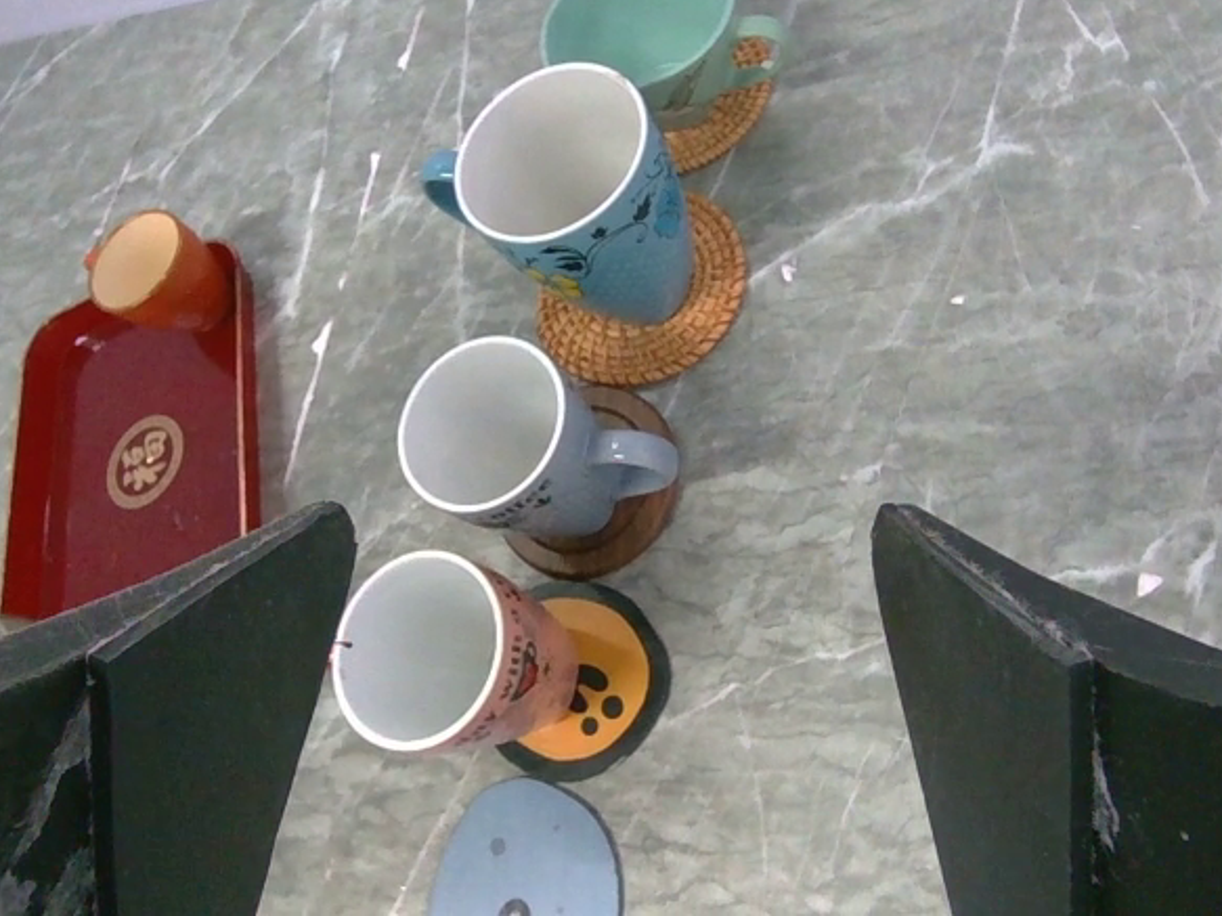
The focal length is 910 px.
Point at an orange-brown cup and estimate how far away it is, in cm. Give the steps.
Position in the image: (156, 277)
Opposite edges: (112, 230), (199, 330)
Apparent size = √((199 − 112)² + (330 − 230)²) = 133 px
Actual size ≈ 7.2 cm
Distance from the camera = focal length × actual size ÷ apparent size = 910 × 7.2 ÷ 133 = 49.3 cm
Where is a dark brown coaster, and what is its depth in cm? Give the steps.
Position in the image: (571, 749)
Opposite edges: (570, 780), (611, 590)
Apparent size = √((611 − 570)² + (780 − 590)²) = 194 px
Actual size ≈ 7.8 cm
Distance from the camera = focal length × actual size ÷ apparent size = 910 × 7.8 ÷ 194 = 36.6 cm
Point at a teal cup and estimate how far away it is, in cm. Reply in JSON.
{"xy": [638, 19], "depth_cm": 44.7}
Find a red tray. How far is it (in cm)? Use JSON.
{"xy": [137, 407], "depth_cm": 53.8}
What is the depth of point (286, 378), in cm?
50.8
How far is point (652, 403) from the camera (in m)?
0.42
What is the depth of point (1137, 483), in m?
0.34
